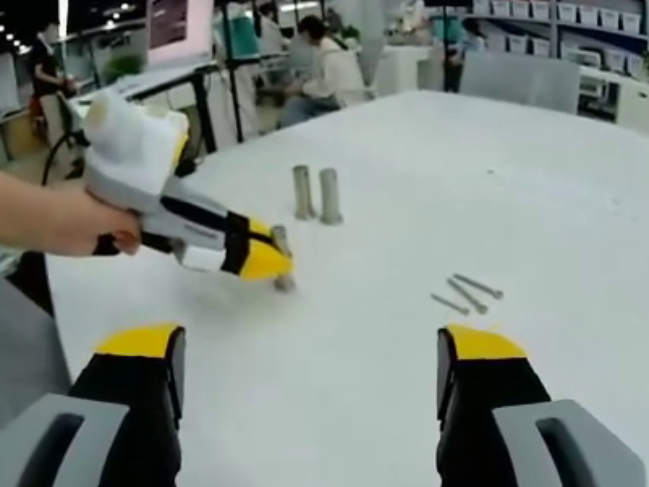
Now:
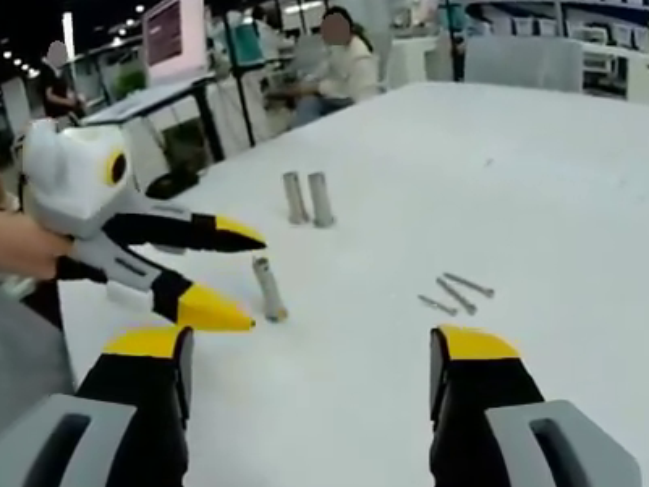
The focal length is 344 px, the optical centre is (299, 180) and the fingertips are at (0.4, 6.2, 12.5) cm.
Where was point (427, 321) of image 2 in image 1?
[437, 319]
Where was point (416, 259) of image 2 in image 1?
[422, 260]
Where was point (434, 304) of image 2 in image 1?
[446, 303]
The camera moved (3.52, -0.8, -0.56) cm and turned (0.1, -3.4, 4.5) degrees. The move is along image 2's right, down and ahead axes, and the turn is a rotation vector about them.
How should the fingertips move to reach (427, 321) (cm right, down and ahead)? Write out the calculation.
Match in image 1: (437, 319)
Lens distortion: too large to triangulate
Estimated depth: about 24.2 cm
Right of the camera: about 10.1 cm
Down from the camera: about 11.2 cm
Offset = (right, down, depth) - fingertips = (10.1, 11.2, 24.2) - (0.4, 6.2, 12.5) = (9.7, 5.0, 11.7) cm
Between the fingers? no
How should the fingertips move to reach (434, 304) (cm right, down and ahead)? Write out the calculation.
Match in image 1: (446, 303)
Lens distortion: too large to triangulate
Estimated depth: about 25.6 cm
Right of the camera: about 11.1 cm
Down from the camera: about 10.3 cm
Offset = (right, down, depth) - fingertips = (11.1, 10.3, 25.6) - (0.4, 6.2, 12.5) = (10.7, 4.1, 13.1) cm
Between the fingers? no
